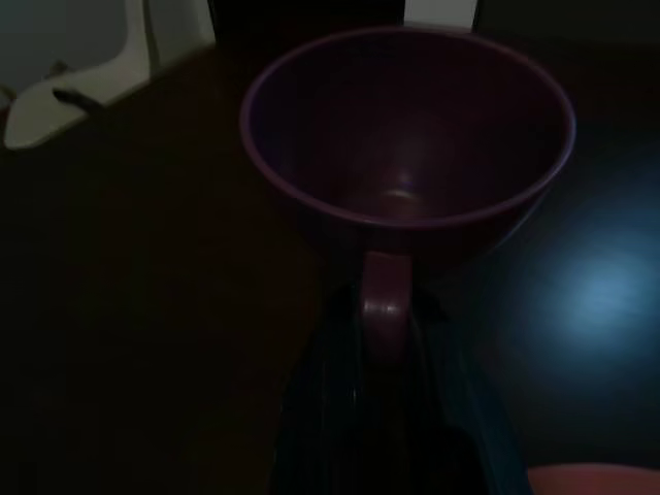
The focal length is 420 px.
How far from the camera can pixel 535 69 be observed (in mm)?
125

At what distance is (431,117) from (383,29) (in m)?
0.037

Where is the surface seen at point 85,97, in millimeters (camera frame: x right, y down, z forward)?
(-616, -357, 1057)

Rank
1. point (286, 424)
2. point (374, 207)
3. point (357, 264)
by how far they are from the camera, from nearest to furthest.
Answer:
1. point (286, 424)
2. point (357, 264)
3. point (374, 207)

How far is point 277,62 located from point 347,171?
0.054 m

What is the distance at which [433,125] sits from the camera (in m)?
0.161

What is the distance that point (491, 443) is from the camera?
0.064 metres

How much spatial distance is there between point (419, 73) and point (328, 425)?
12.6 centimetres

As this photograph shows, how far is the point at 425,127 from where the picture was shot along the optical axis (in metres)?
0.163

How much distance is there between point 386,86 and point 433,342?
10.7cm

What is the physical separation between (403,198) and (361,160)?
0.077ft

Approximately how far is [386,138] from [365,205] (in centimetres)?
2.8

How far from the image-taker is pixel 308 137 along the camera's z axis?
151 millimetres

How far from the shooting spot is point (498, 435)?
0.214 ft

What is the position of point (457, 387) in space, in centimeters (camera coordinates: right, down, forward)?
(2.1, 2.5, 7.0)

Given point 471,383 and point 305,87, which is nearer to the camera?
point 471,383

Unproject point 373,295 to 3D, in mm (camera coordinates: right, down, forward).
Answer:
(10, 12, 93)

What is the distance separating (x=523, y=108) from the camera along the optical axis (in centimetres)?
13.0

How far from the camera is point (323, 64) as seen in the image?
0.139 meters

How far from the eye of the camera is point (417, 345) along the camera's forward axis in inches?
3.16

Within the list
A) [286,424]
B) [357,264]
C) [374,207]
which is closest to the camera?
[286,424]

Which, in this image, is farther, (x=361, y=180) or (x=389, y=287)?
(x=361, y=180)

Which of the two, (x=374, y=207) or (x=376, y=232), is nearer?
(x=376, y=232)
